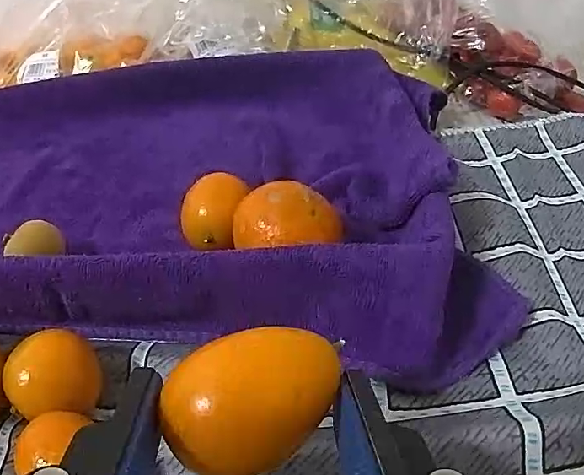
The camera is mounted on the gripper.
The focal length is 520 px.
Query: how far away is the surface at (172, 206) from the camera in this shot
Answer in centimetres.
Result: It's about 25.3 centimetres away.
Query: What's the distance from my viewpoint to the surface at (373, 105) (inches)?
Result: About 11.0 inches.
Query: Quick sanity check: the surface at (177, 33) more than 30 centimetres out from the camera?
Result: Yes
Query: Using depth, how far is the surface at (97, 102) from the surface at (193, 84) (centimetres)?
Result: About 7.0 centimetres apart.
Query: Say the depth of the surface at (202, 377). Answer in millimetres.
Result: The camera is 104 millimetres from the surface at (202, 377).
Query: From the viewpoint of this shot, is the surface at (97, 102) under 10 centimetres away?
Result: No
